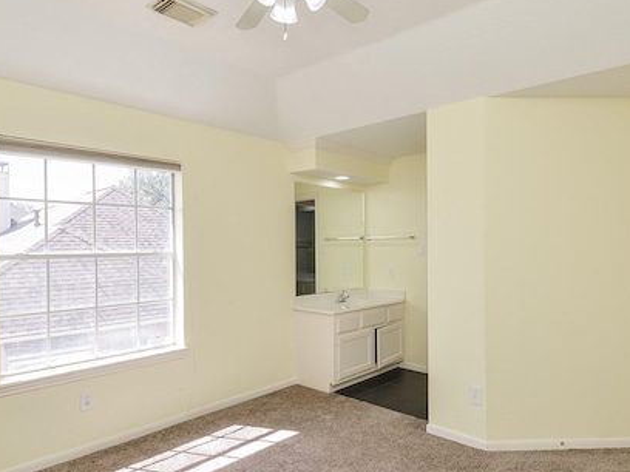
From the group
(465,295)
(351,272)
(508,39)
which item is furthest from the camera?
(351,272)

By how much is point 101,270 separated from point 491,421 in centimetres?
290

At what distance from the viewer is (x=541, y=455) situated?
2.49 m

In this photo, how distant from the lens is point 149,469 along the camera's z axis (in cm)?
259

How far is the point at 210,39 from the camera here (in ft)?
8.99

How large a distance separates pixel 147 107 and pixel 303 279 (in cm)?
215

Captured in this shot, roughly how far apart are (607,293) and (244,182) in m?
2.98

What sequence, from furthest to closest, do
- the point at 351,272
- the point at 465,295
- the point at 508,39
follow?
the point at 351,272, the point at 465,295, the point at 508,39

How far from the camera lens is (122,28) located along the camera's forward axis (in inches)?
104

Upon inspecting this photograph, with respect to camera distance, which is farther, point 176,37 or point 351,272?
point 351,272

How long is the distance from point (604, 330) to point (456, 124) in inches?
67.8

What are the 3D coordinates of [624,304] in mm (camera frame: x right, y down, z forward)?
(2069, 459, 2567)

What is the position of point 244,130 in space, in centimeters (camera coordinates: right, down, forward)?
(-59, -92, 378)

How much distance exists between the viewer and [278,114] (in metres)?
3.70

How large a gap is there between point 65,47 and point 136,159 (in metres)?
0.82

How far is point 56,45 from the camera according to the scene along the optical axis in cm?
257

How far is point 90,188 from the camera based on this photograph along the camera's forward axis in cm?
307

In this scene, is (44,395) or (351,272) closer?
(44,395)

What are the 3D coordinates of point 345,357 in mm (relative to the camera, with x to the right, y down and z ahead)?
(304, 1166, 3906)

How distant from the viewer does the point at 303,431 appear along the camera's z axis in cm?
301

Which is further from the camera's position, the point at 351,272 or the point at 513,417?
the point at 351,272

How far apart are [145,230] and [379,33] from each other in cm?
220

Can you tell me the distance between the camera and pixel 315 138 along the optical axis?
3.83 m
